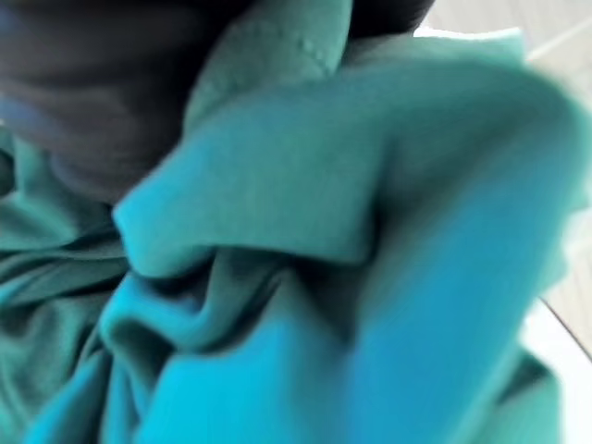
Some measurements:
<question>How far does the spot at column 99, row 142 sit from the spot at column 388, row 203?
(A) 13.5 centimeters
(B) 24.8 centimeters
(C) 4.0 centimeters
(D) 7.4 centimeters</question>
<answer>D</answer>
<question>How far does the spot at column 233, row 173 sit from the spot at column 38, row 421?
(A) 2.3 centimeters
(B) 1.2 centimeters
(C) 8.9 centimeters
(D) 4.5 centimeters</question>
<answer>C</answer>
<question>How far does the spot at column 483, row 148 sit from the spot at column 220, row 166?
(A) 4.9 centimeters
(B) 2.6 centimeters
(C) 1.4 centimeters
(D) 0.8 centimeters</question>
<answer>A</answer>
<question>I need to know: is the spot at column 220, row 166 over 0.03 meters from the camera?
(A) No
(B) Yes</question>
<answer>B</answer>
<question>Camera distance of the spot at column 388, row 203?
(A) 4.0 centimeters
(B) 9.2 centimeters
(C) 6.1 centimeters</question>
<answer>C</answer>
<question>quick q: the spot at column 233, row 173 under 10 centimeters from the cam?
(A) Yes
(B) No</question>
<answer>A</answer>
